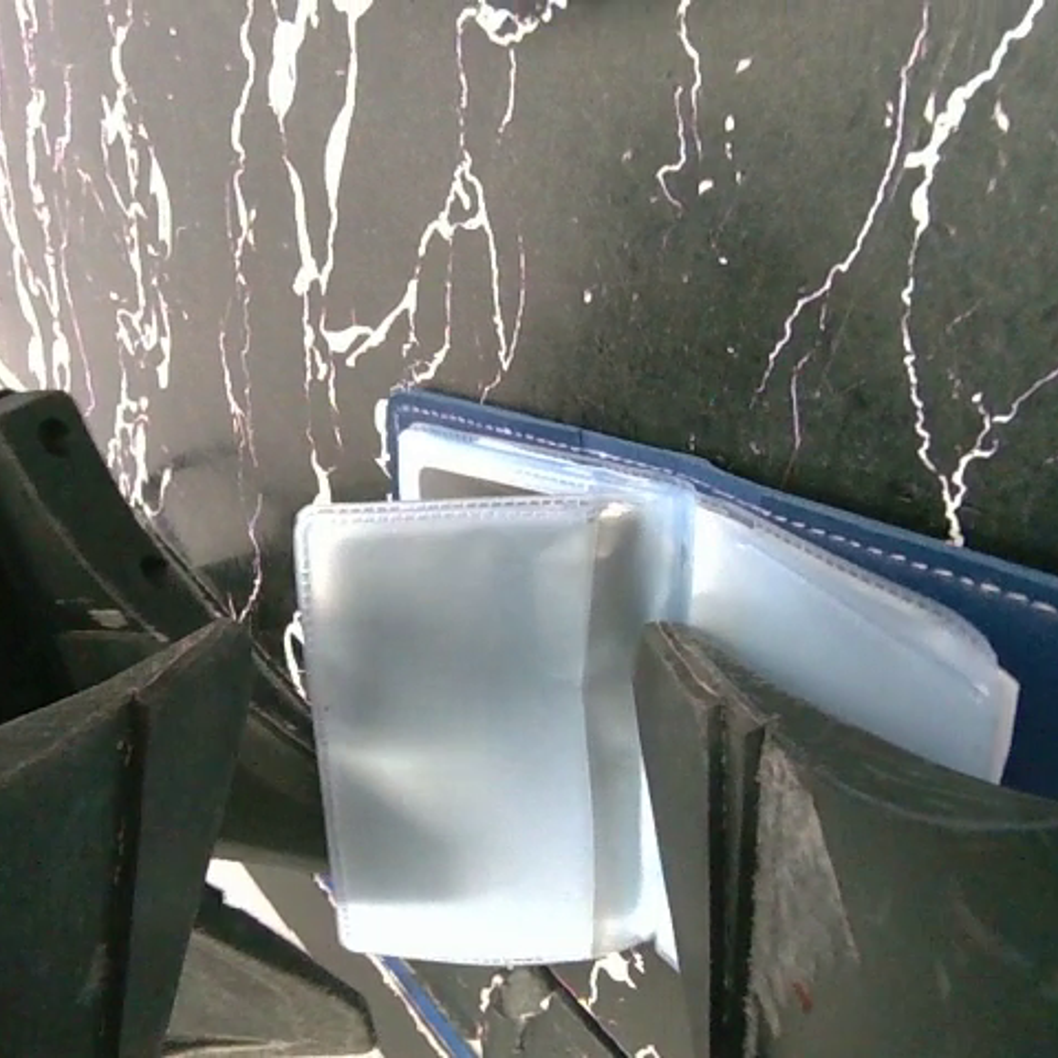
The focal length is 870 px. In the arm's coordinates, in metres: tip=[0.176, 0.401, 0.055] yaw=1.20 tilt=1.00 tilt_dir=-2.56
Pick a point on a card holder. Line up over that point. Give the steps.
Card holder: pixel (474, 627)
Going straight down, the gripper lands at: (441, 634)
Error right in the image ≈ 0.003 m
Error up in the image ≈ 0.001 m
Image right, in the arm's axes = (cos(yaw), sin(yaw)) = (cos(1.20), sin(1.20)) = (0.362, 0.932)
Image up, in the arm's axes = (-sin(yaw), cos(yaw)) = (-0.932, 0.362)
Move = error right · image right + error up · image up = 0.003 · (0.362, 0.932) + 0.001 · (-0.932, 0.362) = (0.000, 0.003) m
Goal = tip + move = (0.176, 0.401) + (0.000, 0.003) = (0.176, 0.404) m
Length of the move = √(0.000² + 0.003²) = 0.003 m
Lined up before the move (within 0.02 m)? 0.003 < 0.02, so yes
